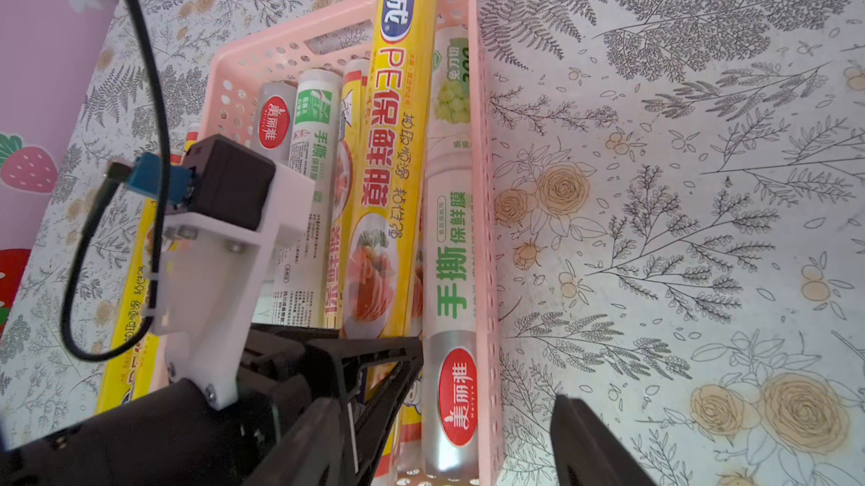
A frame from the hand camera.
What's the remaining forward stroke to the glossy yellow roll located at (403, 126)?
16.0 centimetres ahead.
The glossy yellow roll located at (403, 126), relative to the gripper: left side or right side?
I'm going with left.
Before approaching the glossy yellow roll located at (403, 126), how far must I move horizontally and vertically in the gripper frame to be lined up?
You'd move 2.6 centimetres to the left and 3.7 centimetres up.
